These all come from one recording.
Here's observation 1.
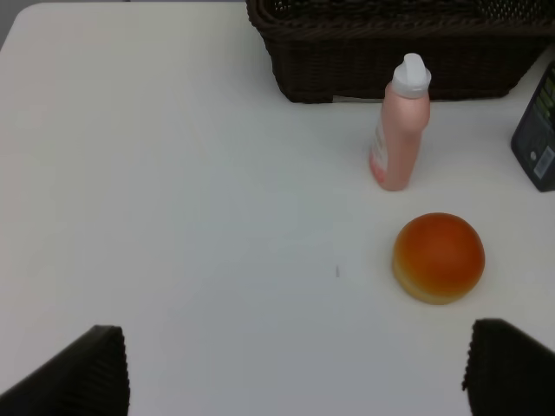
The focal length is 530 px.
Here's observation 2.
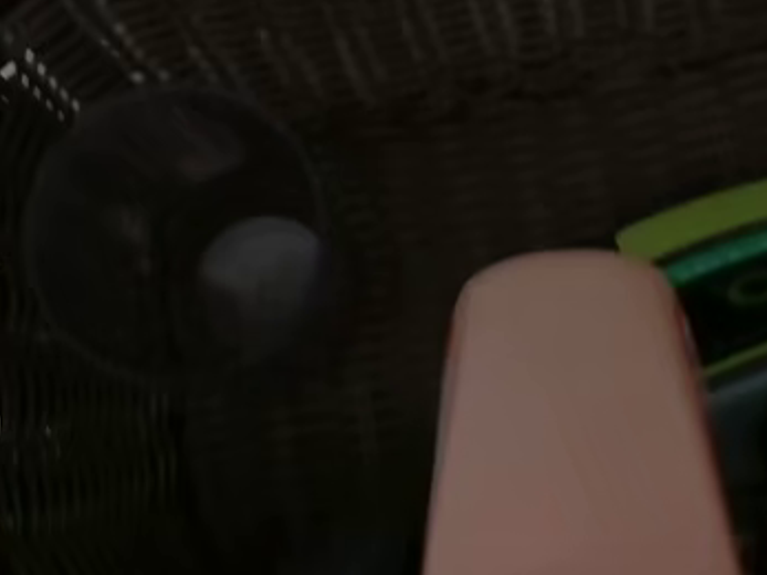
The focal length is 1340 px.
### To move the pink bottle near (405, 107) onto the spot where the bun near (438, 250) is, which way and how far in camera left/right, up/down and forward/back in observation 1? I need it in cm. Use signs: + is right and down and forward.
1.9, 10.8, -2.2

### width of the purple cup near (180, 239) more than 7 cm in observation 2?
yes

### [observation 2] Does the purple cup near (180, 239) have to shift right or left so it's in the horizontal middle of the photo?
right

